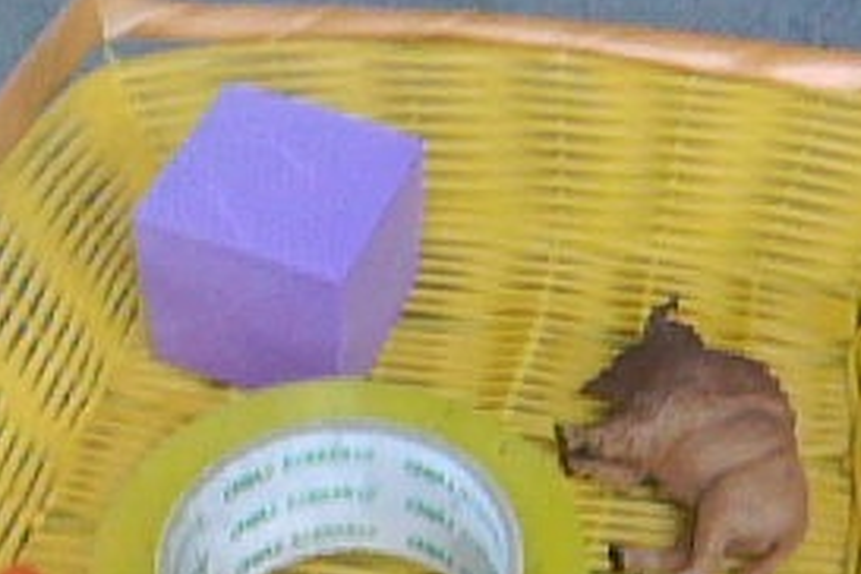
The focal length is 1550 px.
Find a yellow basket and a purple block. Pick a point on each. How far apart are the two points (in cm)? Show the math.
Yellow basket: pixel (840, 216), depth ~ 47.1 cm
Purple block: pixel (279, 222), depth ~ 40.7 cm
Difference in the image plane ~ 16.3 cm
Depth difference = 47.1 - 40.7 = 6.4 cm
Straight-line distance = sqrt(difference in the image plane**2 + depth difference**2) = sqrt(16.3**2 + 6.4**2) = 17.5 cm
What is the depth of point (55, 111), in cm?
45.1
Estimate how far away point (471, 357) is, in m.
0.460
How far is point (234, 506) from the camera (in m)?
0.378
